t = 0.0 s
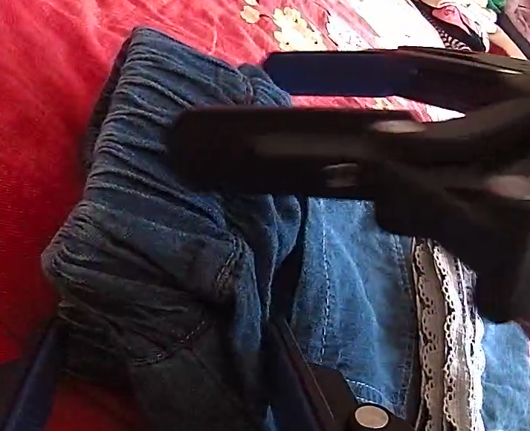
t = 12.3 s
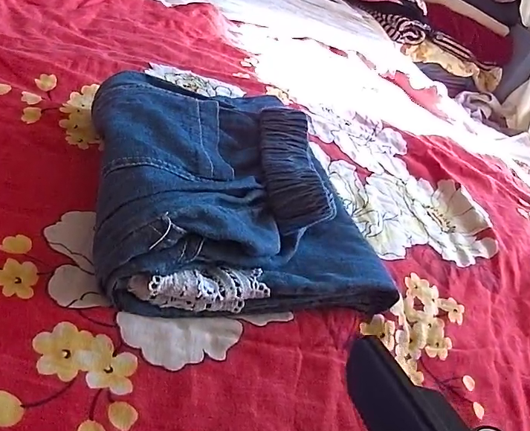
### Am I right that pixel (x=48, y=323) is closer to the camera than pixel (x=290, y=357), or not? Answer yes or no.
yes

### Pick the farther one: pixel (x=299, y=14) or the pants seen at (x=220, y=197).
pixel (x=299, y=14)

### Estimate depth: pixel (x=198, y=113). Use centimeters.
roughly 28.4 cm

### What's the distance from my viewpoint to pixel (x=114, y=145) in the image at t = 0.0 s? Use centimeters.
roughly 9.5 cm

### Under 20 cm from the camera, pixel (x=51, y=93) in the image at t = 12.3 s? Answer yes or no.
no

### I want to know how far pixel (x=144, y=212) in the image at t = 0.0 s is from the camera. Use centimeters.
roughly 9.3 cm

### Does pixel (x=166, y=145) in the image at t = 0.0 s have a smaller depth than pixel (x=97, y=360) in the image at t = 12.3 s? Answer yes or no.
yes

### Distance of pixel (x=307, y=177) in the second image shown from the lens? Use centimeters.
roughly 26.3 cm

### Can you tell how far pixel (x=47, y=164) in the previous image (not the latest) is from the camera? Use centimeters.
roughly 12.6 cm

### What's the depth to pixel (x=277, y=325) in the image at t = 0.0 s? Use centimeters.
roughly 10.5 cm

